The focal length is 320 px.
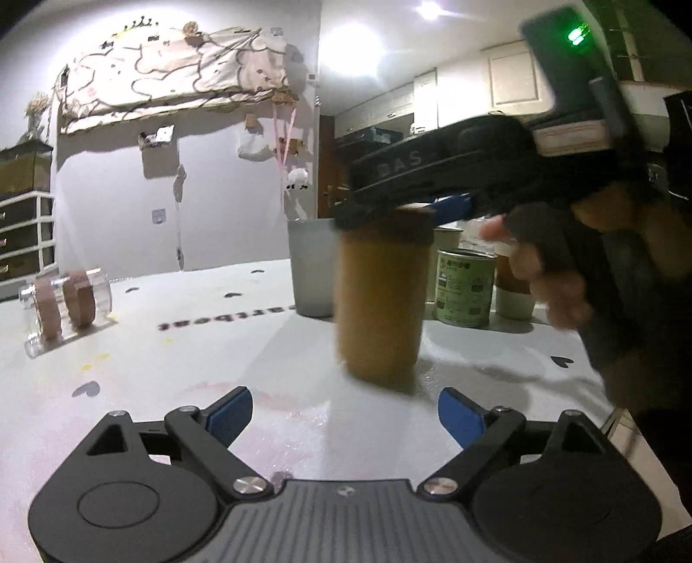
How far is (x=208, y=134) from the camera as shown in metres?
1.036

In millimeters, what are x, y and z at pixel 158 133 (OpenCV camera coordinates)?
(-700, -687, 921)

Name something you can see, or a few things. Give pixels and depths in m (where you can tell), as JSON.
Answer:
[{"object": "brown cup", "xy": [381, 298], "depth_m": 0.212}, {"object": "white table", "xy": [216, 346], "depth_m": 0.298}, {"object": "clear glass", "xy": [65, 307]}]

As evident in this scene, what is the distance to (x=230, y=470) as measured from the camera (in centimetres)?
6.6

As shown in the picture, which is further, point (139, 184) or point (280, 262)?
point (139, 184)

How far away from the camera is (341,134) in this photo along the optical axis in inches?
123.81

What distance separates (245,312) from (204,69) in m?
1.165

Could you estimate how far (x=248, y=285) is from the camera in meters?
0.530

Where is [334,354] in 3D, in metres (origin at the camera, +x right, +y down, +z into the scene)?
(-0.010, 0.034, 0.288)

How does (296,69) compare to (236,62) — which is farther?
(296,69)

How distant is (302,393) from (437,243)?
0.281 meters

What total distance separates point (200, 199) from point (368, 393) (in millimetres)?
1177

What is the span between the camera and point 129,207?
3.226 ft

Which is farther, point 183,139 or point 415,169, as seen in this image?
point 183,139

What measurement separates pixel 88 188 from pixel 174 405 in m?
1.220

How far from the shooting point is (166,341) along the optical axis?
0.304 meters

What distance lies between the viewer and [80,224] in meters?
0.894

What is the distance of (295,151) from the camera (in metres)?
1.215
